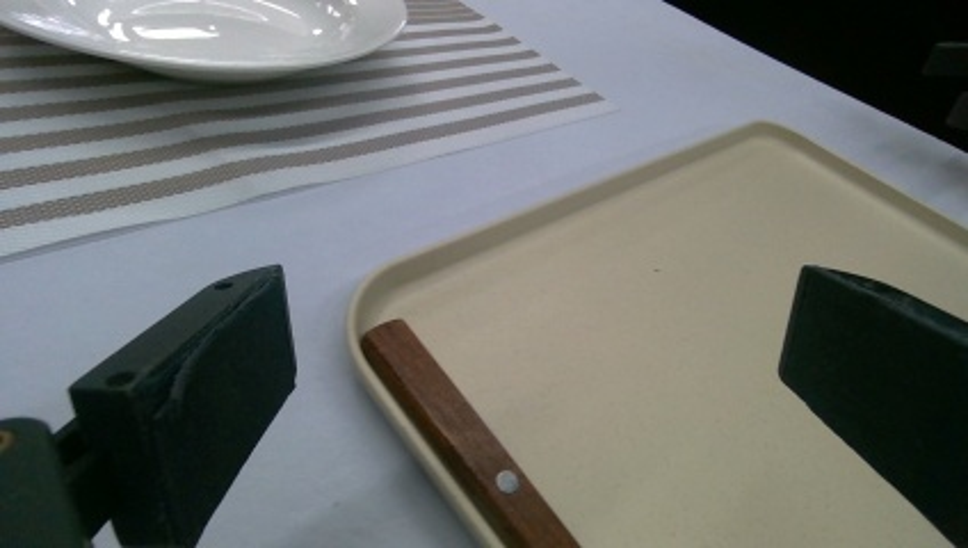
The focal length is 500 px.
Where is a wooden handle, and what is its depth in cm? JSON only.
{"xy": [526, 524], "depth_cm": 12.4}
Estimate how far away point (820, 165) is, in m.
0.352
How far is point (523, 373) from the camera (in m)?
0.171
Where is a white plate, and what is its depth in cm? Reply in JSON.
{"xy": [213, 39], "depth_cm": 27.5}
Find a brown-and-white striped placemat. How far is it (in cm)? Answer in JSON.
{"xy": [135, 147], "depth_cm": 20.7}
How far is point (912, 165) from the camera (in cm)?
41.4
